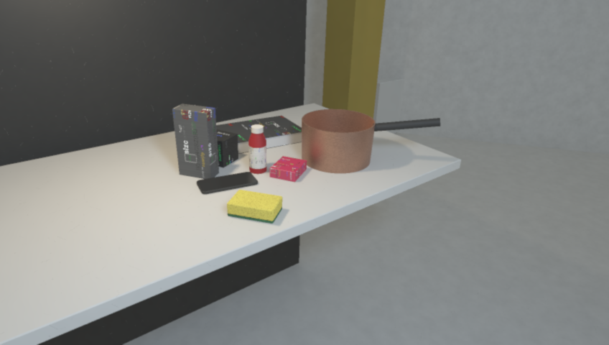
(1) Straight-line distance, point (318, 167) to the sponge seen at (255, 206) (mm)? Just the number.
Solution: 290
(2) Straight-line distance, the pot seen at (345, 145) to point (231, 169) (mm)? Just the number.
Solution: 307
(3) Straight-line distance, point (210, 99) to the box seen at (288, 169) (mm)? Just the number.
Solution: 570
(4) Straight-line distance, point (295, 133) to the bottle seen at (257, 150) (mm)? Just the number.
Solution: 244
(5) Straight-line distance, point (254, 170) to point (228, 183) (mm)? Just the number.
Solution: 94
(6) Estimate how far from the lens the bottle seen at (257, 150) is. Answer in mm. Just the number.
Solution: 1085
